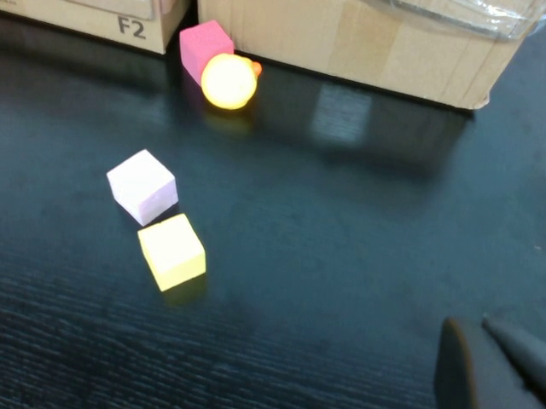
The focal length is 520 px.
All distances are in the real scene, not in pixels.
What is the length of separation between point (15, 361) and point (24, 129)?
7.67 inches

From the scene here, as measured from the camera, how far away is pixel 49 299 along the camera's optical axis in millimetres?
361

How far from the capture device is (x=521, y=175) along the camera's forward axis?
0.466m

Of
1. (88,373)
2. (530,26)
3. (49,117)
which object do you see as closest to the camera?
(88,373)

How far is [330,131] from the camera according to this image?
0.467 meters

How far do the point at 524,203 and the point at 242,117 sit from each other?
0.840 ft

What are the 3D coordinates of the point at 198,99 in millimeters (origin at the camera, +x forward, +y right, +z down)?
(470, -66, -106)

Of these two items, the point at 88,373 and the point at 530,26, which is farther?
the point at 530,26

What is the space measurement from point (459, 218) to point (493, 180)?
0.187 ft

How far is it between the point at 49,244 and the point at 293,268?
18.1cm

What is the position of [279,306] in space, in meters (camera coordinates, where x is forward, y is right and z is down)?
(0.376, 0.006, 0.066)

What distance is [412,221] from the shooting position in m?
0.427

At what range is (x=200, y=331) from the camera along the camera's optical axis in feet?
1.184

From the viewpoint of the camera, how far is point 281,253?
1.308 feet

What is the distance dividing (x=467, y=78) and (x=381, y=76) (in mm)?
75

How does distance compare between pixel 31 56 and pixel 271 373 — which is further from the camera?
pixel 31 56

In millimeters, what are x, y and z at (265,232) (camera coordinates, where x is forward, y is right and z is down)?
(407, -5, 13)

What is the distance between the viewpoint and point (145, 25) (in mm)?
467

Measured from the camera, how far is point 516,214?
1.453 feet

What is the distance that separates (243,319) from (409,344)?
0.393 ft

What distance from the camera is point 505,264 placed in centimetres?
41.6

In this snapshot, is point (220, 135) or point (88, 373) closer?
point (88, 373)

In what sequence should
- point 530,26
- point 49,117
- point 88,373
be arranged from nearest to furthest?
point 88,373
point 530,26
point 49,117
